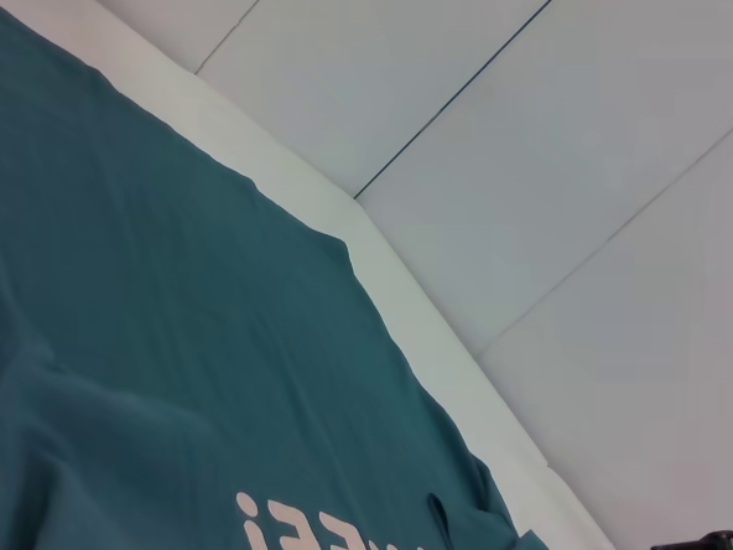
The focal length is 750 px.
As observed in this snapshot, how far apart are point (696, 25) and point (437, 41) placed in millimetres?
365

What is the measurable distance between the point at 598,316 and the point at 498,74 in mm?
449

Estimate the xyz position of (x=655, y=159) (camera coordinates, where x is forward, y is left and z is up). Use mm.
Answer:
(1033, -387, 155)

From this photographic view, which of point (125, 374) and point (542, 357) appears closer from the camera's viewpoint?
point (125, 374)

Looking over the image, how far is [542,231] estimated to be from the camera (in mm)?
1103

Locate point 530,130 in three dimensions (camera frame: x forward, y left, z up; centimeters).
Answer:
(116.7, -25.0, 22.0)

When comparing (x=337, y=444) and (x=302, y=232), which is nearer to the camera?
(x=337, y=444)

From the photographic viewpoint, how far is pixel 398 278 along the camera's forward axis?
1.09 meters

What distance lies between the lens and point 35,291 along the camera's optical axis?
1.158 feet

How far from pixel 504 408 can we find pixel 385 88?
536 millimetres

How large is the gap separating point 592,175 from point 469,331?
0.28 metres

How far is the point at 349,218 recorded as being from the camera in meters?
1.15

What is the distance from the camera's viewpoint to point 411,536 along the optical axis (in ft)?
1.55

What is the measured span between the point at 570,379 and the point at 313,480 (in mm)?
652

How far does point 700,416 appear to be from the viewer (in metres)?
0.90

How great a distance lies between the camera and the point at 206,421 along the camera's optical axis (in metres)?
0.38

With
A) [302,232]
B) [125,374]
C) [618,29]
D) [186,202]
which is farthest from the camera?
[618,29]

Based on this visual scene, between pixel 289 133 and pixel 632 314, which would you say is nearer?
pixel 632 314

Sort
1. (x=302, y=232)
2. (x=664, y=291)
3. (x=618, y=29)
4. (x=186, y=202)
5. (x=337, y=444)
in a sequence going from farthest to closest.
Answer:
(x=618, y=29)
(x=664, y=291)
(x=302, y=232)
(x=186, y=202)
(x=337, y=444)

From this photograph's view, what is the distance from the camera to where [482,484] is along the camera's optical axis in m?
0.62

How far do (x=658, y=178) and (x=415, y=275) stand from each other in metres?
0.38

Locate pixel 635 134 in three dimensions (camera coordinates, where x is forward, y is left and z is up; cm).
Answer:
(106.0, -37.0, 19.3)

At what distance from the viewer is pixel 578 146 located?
1108 mm
